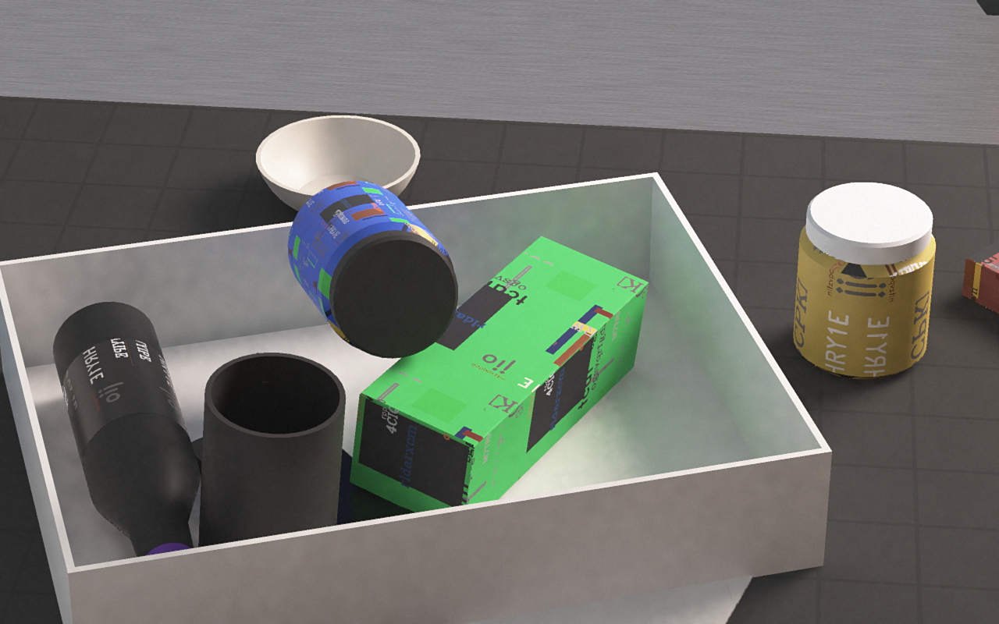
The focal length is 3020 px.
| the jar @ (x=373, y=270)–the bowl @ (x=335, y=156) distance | 0.35 m |
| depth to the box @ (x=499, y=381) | 1.64 m |
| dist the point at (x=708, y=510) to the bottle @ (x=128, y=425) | 0.31 m |
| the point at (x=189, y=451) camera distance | 1.62 m |
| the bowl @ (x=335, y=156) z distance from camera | 1.96 m |
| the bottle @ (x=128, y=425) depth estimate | 1.62 m |
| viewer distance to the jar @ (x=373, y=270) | 1.62 m |
